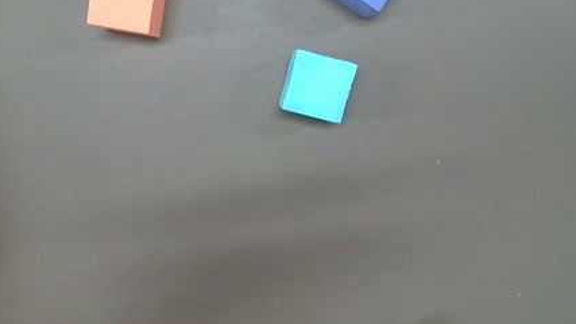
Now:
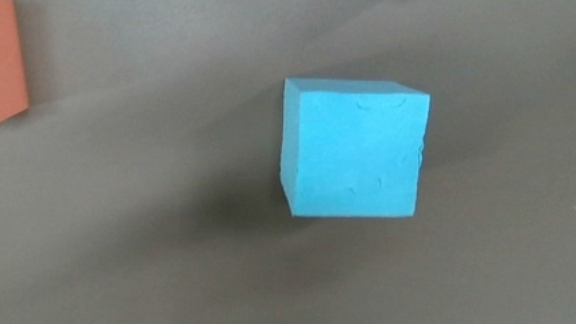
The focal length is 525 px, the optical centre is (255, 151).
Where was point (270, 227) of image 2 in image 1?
[268, 131]
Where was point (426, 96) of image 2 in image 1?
[356, 65]
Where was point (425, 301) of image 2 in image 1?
[345, 197]
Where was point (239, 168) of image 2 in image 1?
[258, 94]
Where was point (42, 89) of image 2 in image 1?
[169, 30]
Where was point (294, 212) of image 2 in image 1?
[282, 107]
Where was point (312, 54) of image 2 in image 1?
[309, 43]
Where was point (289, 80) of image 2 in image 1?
[294, 51]
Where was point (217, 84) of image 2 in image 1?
[258, 47]
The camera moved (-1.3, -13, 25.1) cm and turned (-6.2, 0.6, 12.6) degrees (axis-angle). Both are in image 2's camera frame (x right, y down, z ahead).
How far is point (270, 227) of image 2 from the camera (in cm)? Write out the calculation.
In image 1: (268, 131)
Lens distortion: small
Without the rotation = (268, 131) rotated by (6.2, -0.6, -12.6) degrees = (252, 72)
Parallax in y = 72 - 227 = -155 px
Pixels from centre = 72 - 151 = -79 px
Depth = (focal length * move down - pixels from centre * move ahead) / parallax = (525 * (-13) - (-79) * 25.1) / (-155) = (-6825 - (-1982.9)) / (-155) = -4842.1 / (-155) = 31.2 cm
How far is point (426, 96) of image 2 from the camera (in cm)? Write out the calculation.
In image 1: (356, 65)
Lens distortion: small
Without the rotation = (356, 65) rotated by (6.2, -0.6, -12.6) degrees = (325, -14)
Parallax in y = -14 - 96 = -110 px
Pixels from centre = -14 - 151 = -165 px
Depth = (focal length * move down - pixels from centre * move ahead) / parallax = (525 * (-13) - (-165) * 25.1) / (-110) = (-6825 - (-4141.5)) / (-110) = -2683.5 / (-110) = 24.4 cm
